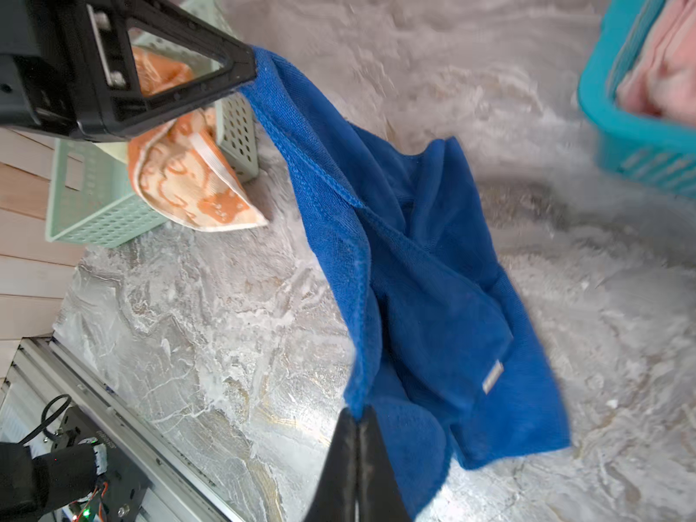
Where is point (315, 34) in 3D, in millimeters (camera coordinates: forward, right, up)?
(416, -46, 307)

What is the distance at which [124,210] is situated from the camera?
40.8cm

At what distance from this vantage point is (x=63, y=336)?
0.512m

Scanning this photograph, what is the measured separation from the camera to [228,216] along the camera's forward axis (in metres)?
0.371

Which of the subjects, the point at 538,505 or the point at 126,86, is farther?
the point at 538,505

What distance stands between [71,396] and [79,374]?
0.031 metres

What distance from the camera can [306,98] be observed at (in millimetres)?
193

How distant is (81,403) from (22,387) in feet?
0.575

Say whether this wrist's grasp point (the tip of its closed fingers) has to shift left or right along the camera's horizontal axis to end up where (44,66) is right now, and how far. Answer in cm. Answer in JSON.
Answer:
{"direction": "left", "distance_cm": 11.4}

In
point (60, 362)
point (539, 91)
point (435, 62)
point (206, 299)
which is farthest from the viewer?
point (60, 362)

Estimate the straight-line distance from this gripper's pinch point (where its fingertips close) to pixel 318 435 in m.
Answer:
0.245

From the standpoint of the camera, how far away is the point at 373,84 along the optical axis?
1.182 ft

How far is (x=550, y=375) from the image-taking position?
0.761ft

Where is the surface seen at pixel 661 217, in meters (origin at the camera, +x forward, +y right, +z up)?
(0.228, 0.255, 0.033)

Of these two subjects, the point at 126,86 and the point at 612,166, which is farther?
the point at 612,166

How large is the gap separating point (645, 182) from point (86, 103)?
0.375 metres

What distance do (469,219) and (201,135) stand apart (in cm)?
29.5

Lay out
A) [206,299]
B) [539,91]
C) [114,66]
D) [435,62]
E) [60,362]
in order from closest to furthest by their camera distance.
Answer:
1. [114,66]
2. [539,91]
3. [435,62]
4. [206,299]
5. [60,362]

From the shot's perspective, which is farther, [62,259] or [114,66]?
[62,259]

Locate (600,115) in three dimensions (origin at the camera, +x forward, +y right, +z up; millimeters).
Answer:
(167, 151, 81)

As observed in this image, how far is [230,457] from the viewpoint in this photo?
0.341 metres

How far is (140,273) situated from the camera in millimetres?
464

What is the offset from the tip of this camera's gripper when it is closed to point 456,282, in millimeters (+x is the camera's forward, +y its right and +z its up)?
(121, 79, 34)

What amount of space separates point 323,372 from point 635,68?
1.168 feet

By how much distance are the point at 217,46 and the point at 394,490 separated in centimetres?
19.4

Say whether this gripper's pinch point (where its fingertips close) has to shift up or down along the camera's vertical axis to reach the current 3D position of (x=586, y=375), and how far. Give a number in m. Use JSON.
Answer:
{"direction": "down", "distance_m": 0.037}

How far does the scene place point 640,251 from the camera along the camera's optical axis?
230mm
